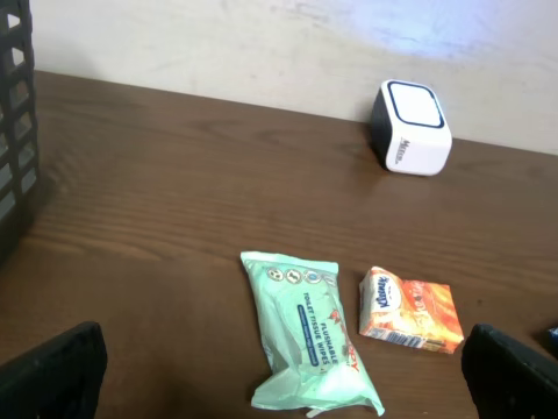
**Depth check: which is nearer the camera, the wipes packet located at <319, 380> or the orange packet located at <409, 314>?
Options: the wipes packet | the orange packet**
the wipes packet

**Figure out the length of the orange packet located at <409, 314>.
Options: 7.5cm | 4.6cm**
7.5cm

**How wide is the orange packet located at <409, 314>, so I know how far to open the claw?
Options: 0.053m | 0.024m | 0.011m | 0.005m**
0.053m

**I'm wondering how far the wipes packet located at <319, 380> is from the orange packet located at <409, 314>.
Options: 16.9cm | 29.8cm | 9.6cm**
9.6cm

